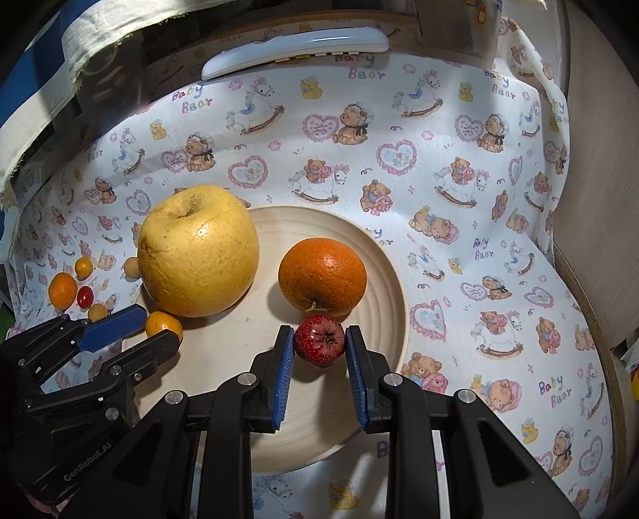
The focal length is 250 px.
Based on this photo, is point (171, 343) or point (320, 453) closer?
point (320, 453)

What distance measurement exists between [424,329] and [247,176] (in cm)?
18.9

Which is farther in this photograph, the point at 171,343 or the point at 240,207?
the point at 240,207

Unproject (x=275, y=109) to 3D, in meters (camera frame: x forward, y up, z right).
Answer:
(0.156, 0.122, -0.033)

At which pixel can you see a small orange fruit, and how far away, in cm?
[163, 324], 13.7 cm

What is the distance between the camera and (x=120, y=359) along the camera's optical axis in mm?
89

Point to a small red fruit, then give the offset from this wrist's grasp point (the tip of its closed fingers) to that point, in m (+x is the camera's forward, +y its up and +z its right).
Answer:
(319,340), offset (-0.019, 0.004, -0.001)

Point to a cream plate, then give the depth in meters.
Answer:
[239, 359], 0.141 meters

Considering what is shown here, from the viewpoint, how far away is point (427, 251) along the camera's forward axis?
8.24 inches

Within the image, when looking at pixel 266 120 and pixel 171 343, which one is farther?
pixel 266 120

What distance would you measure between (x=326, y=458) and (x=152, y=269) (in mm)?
143

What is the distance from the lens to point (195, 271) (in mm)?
122

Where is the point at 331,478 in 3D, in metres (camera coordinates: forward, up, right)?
(0.094, -0.111, 0.006)

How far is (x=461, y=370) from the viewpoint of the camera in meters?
0.127

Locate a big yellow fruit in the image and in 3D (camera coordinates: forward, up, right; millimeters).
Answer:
[197, 252], at (120, 9, -65)

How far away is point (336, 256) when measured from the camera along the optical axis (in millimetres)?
128

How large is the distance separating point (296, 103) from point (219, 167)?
89 mm

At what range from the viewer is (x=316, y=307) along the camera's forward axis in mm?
132

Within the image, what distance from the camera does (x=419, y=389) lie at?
0.232ft

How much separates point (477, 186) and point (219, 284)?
0.222 m

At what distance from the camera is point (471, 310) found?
16.7cm
